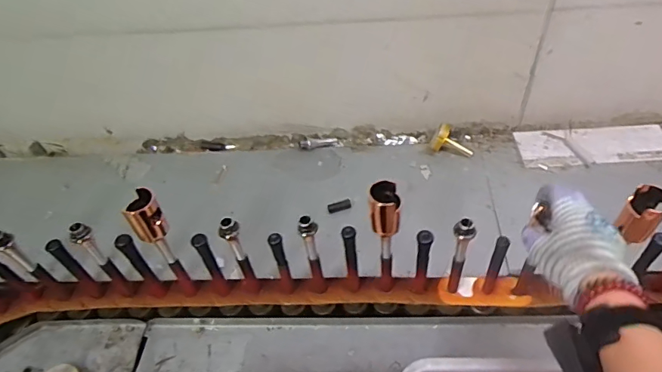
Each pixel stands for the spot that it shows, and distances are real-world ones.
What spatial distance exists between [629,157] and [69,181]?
119.4cm

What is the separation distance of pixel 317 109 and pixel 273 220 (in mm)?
260

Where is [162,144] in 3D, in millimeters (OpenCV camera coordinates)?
(-388, -96, 1084)

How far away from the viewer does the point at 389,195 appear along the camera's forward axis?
0.58m

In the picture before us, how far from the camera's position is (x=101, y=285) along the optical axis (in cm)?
81.5

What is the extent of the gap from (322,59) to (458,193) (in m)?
0.38

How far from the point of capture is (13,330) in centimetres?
81.0

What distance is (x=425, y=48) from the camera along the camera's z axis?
2.686ft

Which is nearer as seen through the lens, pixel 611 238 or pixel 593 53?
pixel 611 238

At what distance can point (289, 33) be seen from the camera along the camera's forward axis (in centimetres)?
88.5

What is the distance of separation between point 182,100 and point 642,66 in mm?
920

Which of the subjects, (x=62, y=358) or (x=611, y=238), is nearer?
(x=611, y=238)

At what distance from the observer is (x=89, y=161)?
107.9 centimetres

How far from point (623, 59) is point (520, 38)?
0.22m

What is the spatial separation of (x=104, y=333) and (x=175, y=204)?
0.27 meters

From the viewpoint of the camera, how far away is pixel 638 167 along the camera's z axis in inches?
34.54

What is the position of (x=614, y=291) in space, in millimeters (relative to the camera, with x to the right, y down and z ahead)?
(254, 95, 396)

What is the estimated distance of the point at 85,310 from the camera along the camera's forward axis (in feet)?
2.65

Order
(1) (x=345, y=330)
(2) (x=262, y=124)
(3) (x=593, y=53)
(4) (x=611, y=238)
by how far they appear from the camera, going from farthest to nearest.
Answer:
(2) (x=262, y=124), (3) (x=593, y=53), (1) (x=345, y=330), (4) (x=611, y=238)

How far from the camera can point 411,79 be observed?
2.915ft

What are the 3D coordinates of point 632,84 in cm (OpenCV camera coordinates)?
(59.7, -20.2, 87.5)

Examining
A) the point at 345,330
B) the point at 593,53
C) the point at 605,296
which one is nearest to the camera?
the point at 605,296

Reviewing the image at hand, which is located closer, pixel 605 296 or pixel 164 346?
pixel 605 296
